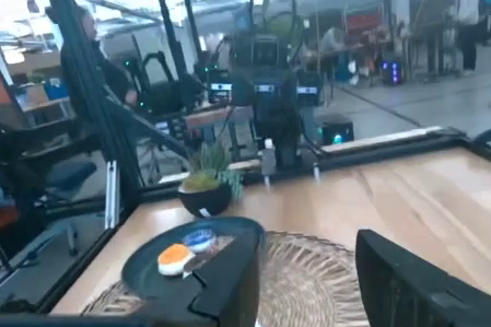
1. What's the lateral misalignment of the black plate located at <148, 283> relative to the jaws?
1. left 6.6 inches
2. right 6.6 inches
1.
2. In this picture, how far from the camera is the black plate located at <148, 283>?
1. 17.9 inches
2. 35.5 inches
1.
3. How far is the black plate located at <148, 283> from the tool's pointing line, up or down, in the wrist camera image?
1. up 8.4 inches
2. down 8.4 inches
2.
